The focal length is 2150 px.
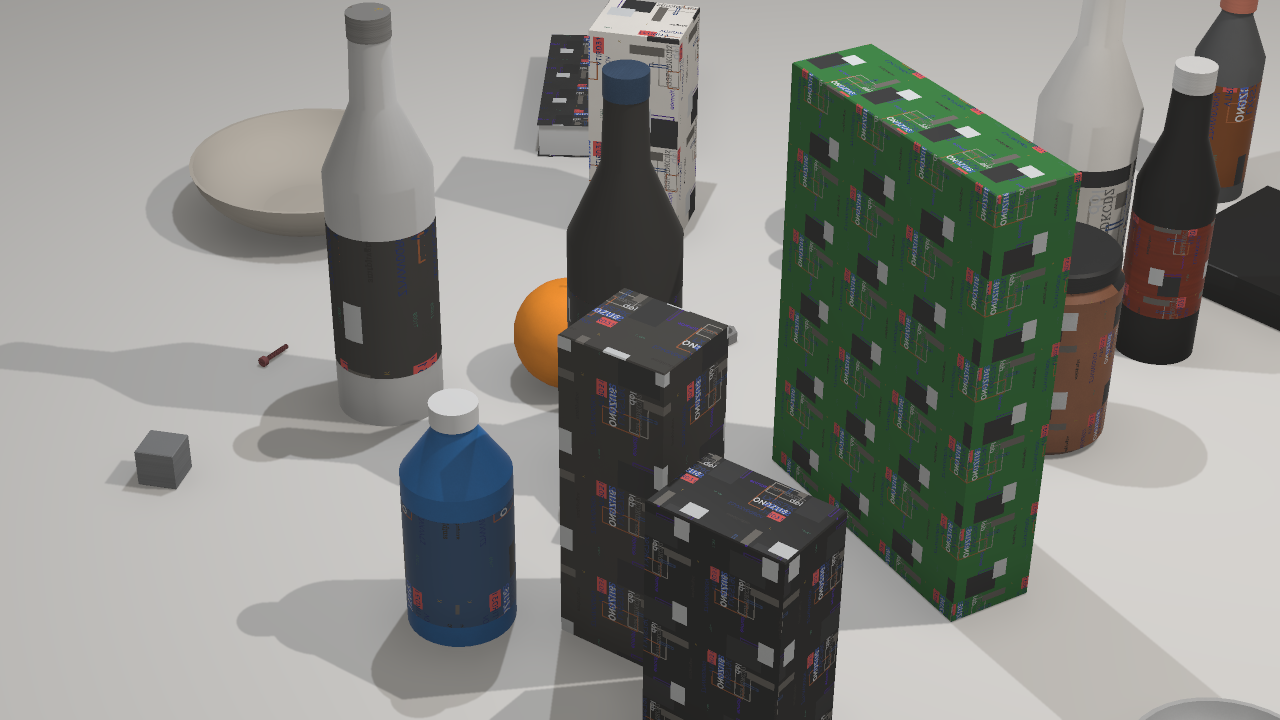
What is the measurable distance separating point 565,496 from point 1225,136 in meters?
0.79

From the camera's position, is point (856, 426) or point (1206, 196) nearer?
point (856, 426)

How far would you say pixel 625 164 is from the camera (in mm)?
1350

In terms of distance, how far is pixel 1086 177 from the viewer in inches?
61.20

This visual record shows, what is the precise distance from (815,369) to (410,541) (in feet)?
0.98

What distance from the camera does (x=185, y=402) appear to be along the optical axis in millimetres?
1557

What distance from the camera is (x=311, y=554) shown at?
140.6cm

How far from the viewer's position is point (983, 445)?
1.29 metres

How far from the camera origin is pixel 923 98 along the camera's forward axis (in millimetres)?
1298

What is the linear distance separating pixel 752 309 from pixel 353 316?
13.44 inches

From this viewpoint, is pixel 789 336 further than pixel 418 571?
Yes

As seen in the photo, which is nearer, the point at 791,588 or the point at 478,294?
the point at 791,588

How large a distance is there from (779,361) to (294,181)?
1.870 feet

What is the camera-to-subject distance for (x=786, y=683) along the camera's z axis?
3.889 feet

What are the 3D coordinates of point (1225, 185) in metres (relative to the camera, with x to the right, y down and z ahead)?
(0.497, -0.148, 1.825)

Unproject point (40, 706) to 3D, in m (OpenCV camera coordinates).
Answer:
(-0.356, 0.206, 1.278)

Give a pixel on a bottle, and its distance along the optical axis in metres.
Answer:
(381,240), 1.453 metres

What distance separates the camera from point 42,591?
53.95 inches
